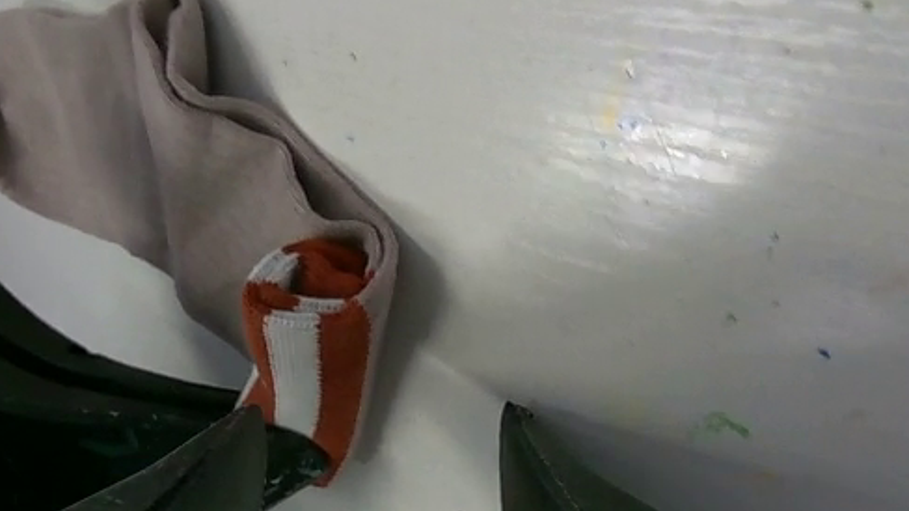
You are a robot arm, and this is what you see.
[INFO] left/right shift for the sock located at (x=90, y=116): 9 centimeters left
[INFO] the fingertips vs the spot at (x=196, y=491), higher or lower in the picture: higher
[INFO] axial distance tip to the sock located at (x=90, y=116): 10 centimeters
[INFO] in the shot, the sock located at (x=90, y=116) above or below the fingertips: above
